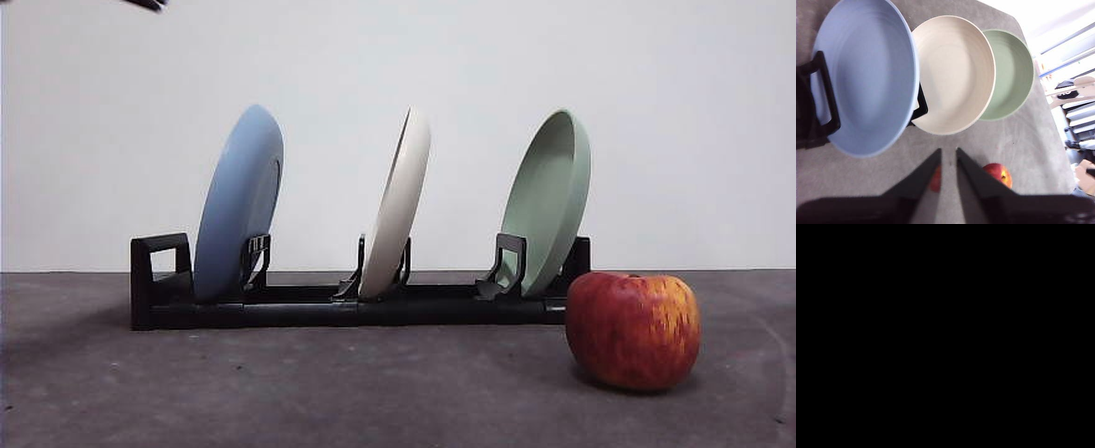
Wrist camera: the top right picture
**Question:** How should I move — left/right, up/down — so the gripper aims at the blue plate near column 866, row 79 in cm? Leave out the unit. Count right and down as positive.
**Answer:** (-11.0, -1.3)

**Question:** Is the plate rack near column 814, row 107 to your left, gripper-wise? True or false?
**Answer:** True

**Question:** How far must the end effector move forward until its tips are level with the plate rack near column 814, row 107 in cm? Leave out the unit.
**Answer:** 18.1

**Question:** Give me the range from the camera to the blue plate near column 866, row 79. [cm] Leave out the unit.
**Answer:** 28.1

